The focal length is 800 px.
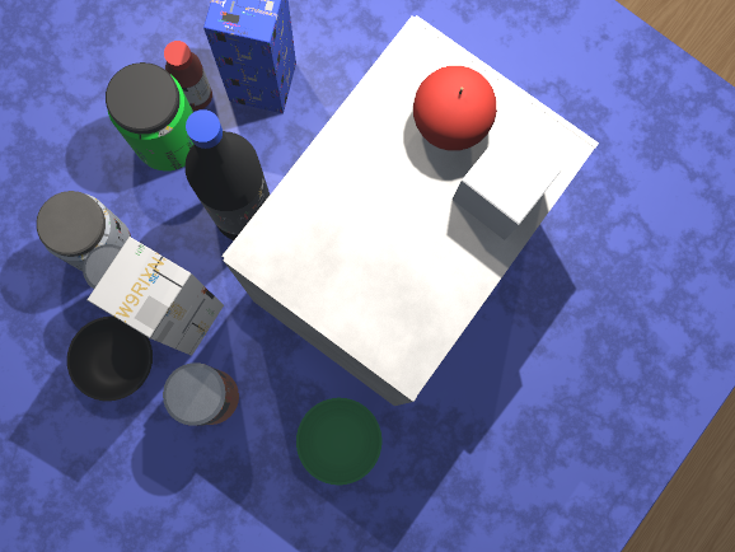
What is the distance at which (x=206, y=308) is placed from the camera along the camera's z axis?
90.5cm

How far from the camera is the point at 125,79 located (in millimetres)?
883

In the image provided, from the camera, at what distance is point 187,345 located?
36.12 inches

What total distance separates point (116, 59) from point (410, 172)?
0.497 metres

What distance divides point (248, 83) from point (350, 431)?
0.434m

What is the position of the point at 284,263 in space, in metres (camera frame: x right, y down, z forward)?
(-0.076, -0.011, 0.731)

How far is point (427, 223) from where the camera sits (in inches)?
29.23

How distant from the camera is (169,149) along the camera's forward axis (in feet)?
3.076

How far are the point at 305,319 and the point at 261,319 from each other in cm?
27.0

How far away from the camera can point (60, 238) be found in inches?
34.27

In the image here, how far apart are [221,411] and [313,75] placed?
453 mm

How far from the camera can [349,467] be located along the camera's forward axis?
3.110 ft

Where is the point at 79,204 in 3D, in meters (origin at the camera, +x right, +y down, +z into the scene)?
(-0.316, -0.079, 0.878)

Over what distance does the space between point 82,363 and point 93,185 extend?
0.224 m

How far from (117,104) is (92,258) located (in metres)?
0.172

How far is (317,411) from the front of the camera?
3.119ft

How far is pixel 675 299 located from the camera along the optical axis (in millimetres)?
1003

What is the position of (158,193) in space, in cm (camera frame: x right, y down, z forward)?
(-26.3, -10.3, 100.5)
